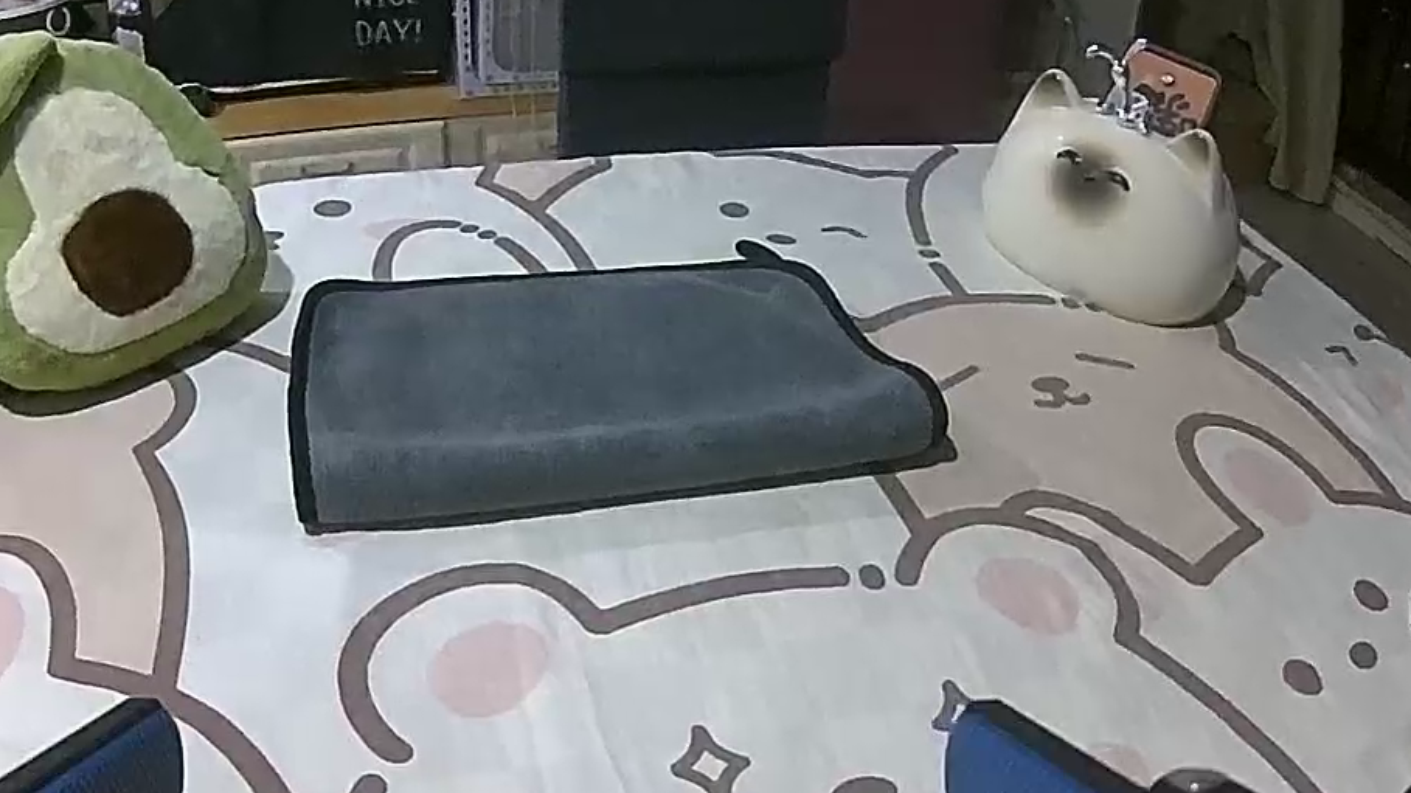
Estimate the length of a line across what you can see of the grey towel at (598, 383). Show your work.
Physical size ≈ 30.0 cm
Edges: (287, 413), (890, 356)
Size in pixels = √((890 - 287)² + (413 - 356)²) = 606 px
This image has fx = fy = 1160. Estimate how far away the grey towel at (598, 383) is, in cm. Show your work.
Depth = focal length · physical size / size in pixels = 1160 · 30.0 / 606 = 57.4 cm
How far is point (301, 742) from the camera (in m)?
0.397
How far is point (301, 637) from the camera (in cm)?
43.7
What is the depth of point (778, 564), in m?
0.476
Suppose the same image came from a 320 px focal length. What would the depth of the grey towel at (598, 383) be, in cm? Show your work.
Depth = focal length · physical size / size in pixels = 320 · 30.0 / 606 = 15.8 cm
